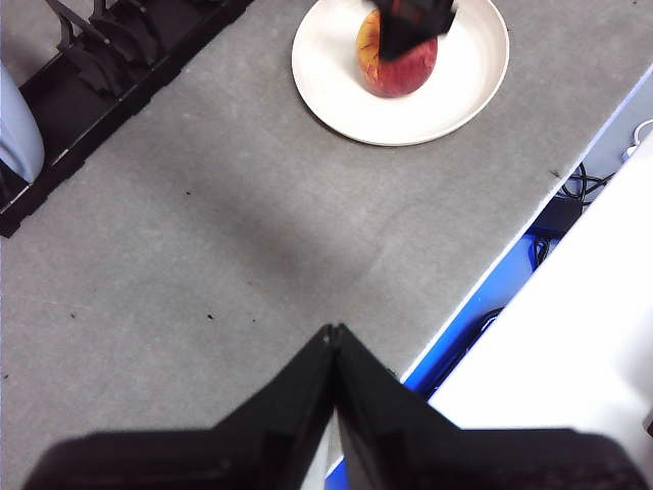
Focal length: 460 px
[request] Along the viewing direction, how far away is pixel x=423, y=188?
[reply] Estimated at 413mm.
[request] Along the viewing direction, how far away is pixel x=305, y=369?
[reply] Estimated at 101mm.
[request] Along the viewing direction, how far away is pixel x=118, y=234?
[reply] Estimated at 433mm.
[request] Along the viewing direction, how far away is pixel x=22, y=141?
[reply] Estimated at 364mm.
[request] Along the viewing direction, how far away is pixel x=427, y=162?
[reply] Estimated at 420mm.
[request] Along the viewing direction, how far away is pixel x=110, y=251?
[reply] Estimated at 429mm.
